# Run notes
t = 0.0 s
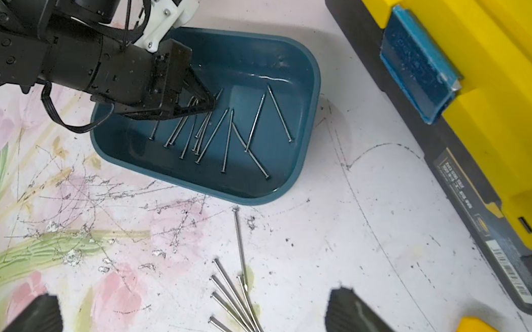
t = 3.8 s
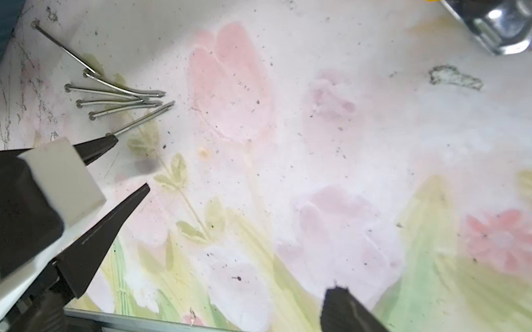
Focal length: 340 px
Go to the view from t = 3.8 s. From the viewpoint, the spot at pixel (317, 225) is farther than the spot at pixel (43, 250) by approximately 0.113 m.
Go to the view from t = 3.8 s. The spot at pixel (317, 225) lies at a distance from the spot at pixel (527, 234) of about 0.086 m.
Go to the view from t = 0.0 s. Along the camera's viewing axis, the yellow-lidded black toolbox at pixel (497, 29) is 0.198 m out.
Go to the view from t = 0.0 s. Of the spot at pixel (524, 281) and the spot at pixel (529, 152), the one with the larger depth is the spot at pixel (524, 281).
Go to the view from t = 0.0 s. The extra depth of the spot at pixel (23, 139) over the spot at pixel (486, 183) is 0.189 m.
